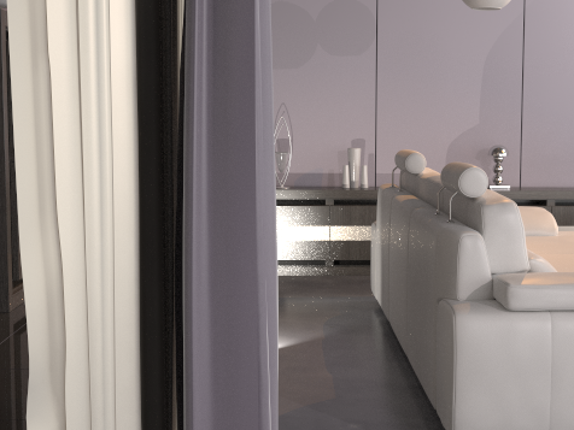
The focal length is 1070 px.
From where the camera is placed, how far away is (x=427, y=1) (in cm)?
714

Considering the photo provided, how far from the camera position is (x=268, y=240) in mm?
1674

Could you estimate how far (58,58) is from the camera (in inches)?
43.7

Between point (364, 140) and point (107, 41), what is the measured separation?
6.03 metres

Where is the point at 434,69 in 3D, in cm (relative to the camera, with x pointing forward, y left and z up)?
(718, -100, 99)

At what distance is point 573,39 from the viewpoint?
23.5 ft

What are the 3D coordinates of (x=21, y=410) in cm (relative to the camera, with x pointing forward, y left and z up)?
(262, 63, -47)

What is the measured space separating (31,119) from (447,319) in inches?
88.8

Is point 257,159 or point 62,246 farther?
point 257,159

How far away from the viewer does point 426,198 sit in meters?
4.52

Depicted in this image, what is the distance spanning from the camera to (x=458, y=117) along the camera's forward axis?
7.20 meters

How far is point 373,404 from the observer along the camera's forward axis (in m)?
3.76

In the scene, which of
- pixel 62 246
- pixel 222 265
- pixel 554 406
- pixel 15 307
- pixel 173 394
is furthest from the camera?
pixel 15 307

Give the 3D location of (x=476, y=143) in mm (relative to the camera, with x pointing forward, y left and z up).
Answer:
(7221, -1296, 486)

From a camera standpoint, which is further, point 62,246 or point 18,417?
point 18,417

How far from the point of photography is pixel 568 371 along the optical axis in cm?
305

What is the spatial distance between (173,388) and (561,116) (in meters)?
5.65

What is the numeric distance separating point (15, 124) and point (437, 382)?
251 centimetres

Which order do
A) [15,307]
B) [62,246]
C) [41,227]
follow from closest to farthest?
[41,227]
[62,246]
[15,307]

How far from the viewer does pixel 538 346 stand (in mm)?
3047

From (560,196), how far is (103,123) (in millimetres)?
5940

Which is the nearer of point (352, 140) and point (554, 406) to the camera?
point (554, 406)

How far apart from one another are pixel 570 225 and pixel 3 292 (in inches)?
161
